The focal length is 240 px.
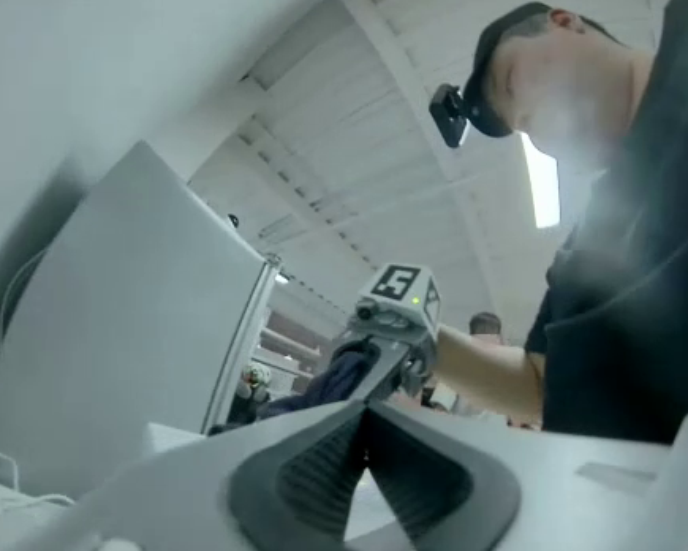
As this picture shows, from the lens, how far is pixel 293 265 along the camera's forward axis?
140.29 inches

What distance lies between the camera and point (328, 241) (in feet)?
8.434

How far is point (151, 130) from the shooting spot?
71.9cm

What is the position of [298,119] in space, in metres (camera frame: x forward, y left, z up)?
(1.649, 0.355, 1.197)

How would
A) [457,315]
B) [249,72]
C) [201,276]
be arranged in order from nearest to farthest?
[201,276] < [249,72] < [457,315]

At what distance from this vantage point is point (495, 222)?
2.024m

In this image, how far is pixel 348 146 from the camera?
1.779 metres

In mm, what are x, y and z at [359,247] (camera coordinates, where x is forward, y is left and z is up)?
(2885, -192, 339)

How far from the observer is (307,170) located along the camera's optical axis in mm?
2057

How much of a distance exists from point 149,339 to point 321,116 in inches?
70.16

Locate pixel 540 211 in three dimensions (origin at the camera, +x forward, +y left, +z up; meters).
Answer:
(1.302, -1.304, 0.443)

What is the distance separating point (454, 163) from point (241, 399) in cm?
238.4

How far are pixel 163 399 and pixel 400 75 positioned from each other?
169.9 cm

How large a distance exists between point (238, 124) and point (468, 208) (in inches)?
71.59

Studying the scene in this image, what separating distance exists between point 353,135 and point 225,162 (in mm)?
1312

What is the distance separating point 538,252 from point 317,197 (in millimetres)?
2436

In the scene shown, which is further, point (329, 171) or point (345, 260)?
point (345, 260)

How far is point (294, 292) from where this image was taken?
3973mm

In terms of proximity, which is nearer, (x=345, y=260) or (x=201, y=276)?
(x=201, y=276)

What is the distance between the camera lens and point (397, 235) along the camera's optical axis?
253.6cm

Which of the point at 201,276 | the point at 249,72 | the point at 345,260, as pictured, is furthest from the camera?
the point at 345,260

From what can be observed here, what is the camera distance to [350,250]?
2836mm
